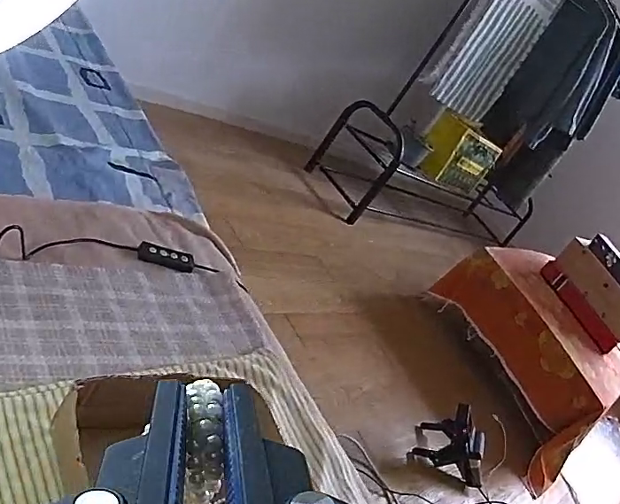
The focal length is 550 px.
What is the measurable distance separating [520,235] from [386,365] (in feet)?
6.934

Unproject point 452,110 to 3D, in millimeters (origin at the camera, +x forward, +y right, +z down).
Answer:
(2148, 599, -573)

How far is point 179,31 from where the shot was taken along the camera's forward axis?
1647 mm

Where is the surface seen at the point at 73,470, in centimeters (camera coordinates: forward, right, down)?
(31.2, -15.0, 14.5)

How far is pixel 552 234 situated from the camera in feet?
10.074

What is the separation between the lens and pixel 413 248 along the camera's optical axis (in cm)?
218.0

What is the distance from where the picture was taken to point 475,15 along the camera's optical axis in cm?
174.1

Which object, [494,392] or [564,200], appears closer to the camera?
[494,392]

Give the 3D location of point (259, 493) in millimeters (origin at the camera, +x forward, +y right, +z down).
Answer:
(82, -7, 39)

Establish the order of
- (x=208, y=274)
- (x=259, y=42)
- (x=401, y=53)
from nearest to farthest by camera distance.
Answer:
1. (x=208, y=274)
2. (x=259, y=42)
3. (x=401, y=53)

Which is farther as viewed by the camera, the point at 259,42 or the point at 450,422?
the point at 259,42

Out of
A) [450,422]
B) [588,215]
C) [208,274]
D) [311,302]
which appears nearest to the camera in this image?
[208,274]

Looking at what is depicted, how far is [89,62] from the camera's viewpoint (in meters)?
0.999

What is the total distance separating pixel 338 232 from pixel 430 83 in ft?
2.122

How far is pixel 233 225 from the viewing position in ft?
4.796

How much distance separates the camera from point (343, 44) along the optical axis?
2.029m

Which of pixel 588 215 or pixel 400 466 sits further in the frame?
pixel 588 215

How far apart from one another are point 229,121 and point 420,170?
0.797 m

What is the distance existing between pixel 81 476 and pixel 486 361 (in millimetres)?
1649

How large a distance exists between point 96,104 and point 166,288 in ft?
1.534

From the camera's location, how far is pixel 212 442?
0.353 feet

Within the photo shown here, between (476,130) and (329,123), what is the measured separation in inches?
25.51

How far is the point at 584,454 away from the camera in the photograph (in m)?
1.780
